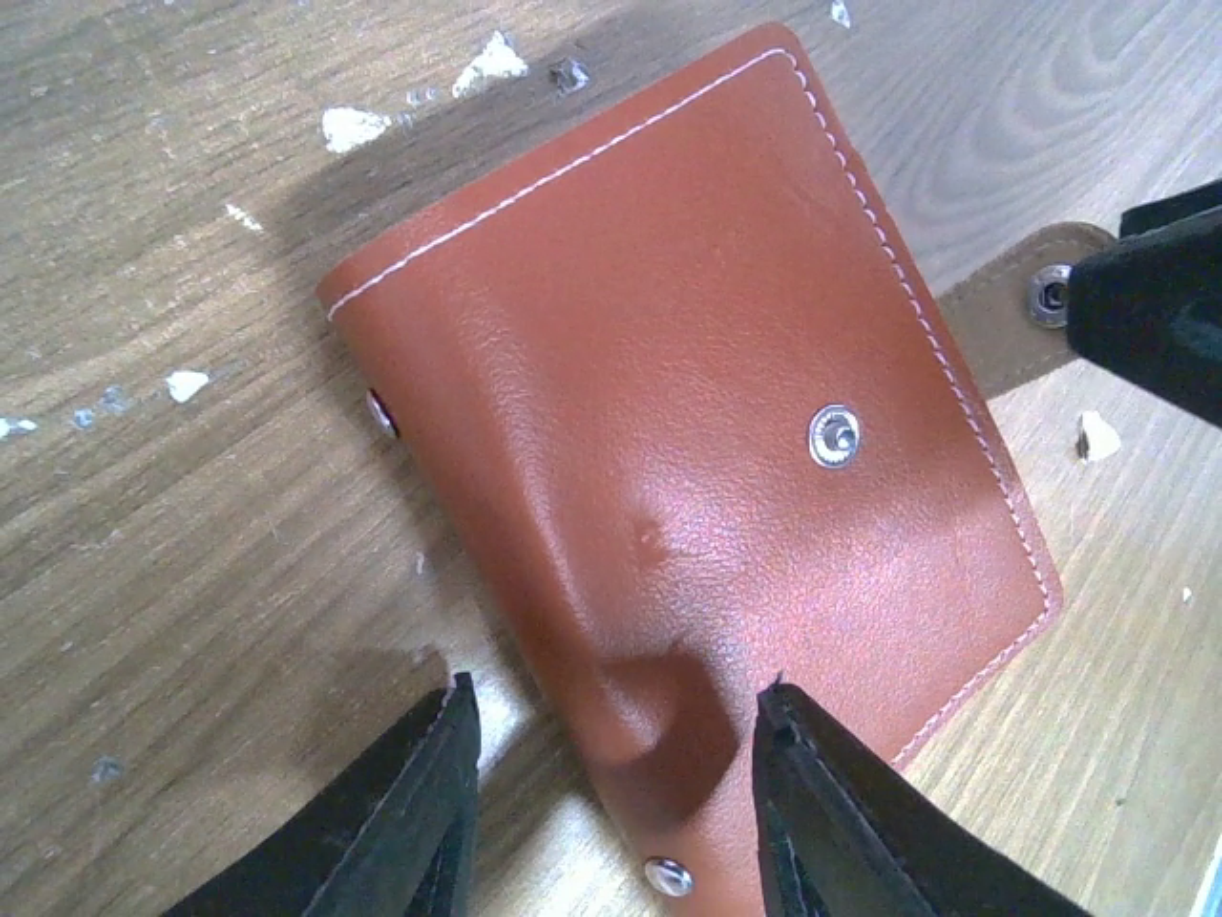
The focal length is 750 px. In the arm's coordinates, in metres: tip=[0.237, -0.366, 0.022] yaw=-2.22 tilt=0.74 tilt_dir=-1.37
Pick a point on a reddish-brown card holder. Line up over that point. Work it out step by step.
Reddish-brown card holder: at (707, 440)
Spot straight below the gripper: (614, 735)
Offset right in the picture: about 0.009 m
Offset up in the picture: about 0.037 m
Picture right, in the arm's axes = (cos(yaw), sin(yaw)) = (cos(-2.22), sin(-2.22)) = (-0.605, -0.797)
Picture up, in the arm's axes = (-sin(yaw), cos(yaw)) = (0.797, -0.605)
Move = offset right * picture right + offset up * picture up = 0.009 * (-0.605, -0.797) + 0.037 * (0.797, -0.605) = (0.024, -0.030) m
Target = tip + move = (0.237, -0.366) + (0.024, -0.030) = (0.261, -0.396) m
Distance to move = sqrt(0.024^2 + (-0.030)^2) = 0.038 m
Lined up to begin with (within 0.02 m)? 0.038 >= 0.02, so no
